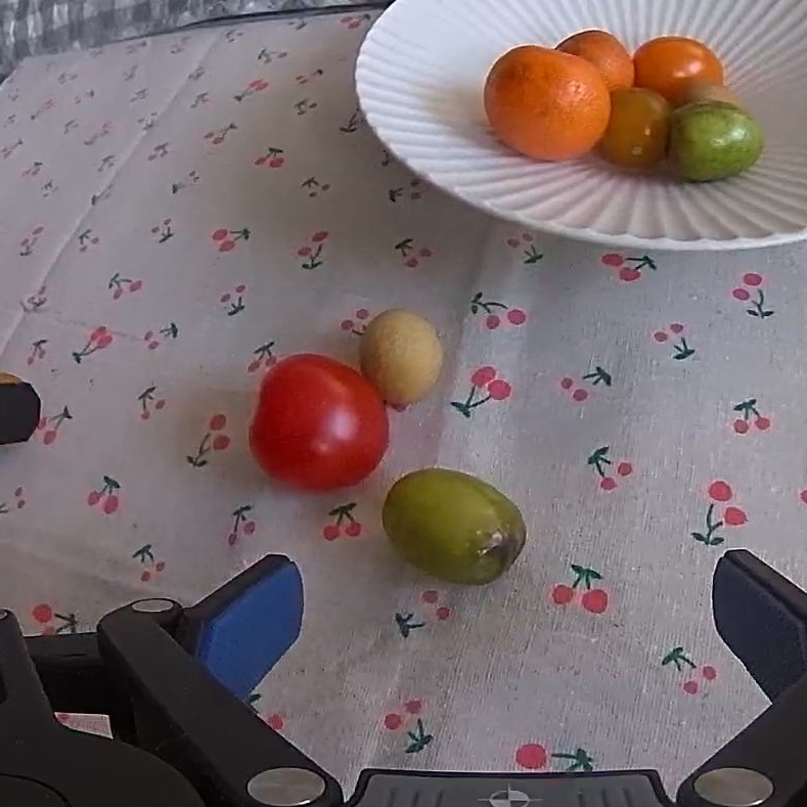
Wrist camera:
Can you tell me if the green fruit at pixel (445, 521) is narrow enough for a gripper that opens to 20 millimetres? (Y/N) N
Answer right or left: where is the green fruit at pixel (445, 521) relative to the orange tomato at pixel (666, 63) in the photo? Left
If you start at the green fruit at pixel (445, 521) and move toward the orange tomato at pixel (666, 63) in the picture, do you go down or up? Up
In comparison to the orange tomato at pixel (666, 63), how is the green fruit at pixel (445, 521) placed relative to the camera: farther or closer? Closer
